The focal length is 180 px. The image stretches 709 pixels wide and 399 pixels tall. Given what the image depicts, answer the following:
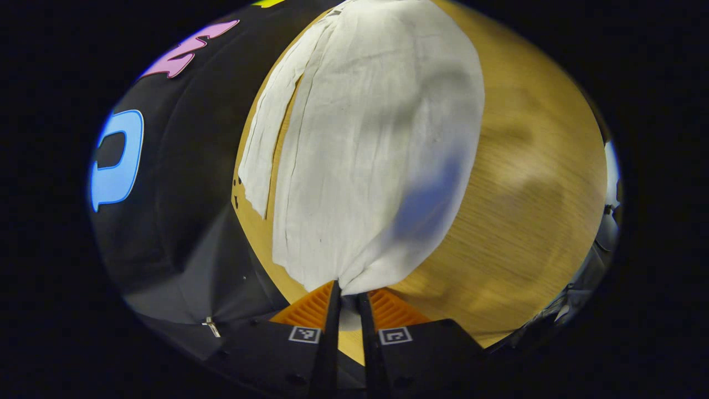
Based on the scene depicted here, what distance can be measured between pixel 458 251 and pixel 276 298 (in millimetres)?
666

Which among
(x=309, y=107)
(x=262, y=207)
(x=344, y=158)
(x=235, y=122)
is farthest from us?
(x=235, y=122)

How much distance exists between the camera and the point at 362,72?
0.12 metres

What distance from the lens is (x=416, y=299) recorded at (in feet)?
0.31

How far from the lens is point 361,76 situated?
0.388ft

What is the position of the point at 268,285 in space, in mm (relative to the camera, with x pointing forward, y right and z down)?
(537, -313, 348)

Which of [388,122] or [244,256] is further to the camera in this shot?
[244,256]

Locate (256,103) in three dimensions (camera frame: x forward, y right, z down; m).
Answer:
(0.420, -0.311, -0.359)

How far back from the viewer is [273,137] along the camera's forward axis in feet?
0.84

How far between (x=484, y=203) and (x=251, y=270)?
0.70 m

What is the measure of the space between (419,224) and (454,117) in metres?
0.07

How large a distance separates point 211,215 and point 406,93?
0.69m

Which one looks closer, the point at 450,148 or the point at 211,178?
the point at 450,148

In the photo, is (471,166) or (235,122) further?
(235,122)

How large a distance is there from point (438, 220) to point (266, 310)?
26.47 inches

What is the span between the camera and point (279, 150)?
0.768ft

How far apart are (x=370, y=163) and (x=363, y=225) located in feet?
0.16

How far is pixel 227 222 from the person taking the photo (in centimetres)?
53.9

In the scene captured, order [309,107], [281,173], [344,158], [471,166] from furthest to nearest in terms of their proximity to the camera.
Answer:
[281,173] > [309,107] > [344,158] > [471,166]

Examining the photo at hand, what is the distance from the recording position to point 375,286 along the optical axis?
104mm

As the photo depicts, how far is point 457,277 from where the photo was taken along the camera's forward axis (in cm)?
7.9

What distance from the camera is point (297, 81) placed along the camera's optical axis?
0.702ft

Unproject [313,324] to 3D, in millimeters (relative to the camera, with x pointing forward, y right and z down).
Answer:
(66, -20, 68)
